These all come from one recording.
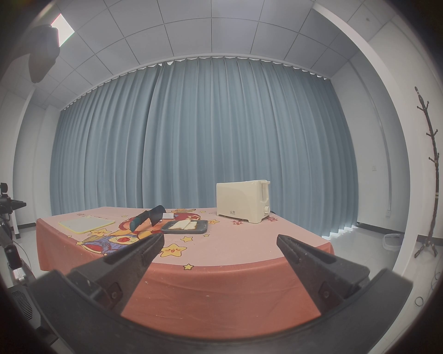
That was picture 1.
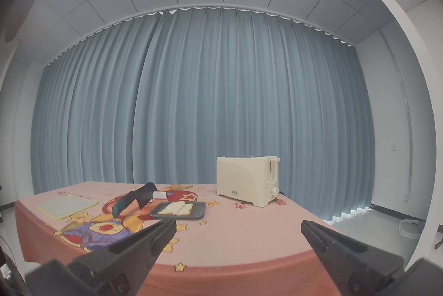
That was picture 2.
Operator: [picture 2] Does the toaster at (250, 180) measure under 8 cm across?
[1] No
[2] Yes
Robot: 1
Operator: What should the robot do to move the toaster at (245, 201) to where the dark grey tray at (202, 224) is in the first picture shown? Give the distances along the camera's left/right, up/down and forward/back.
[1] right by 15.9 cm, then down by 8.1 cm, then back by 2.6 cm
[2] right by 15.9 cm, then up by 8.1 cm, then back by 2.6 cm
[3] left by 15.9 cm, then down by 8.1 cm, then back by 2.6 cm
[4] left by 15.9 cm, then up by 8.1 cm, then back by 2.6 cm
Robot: 3
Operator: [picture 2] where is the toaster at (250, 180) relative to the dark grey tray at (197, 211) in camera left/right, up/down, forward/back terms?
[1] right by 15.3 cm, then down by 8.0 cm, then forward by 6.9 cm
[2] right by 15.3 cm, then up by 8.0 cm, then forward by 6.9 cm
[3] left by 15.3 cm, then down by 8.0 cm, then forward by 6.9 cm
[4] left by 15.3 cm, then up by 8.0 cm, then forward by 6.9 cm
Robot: 2
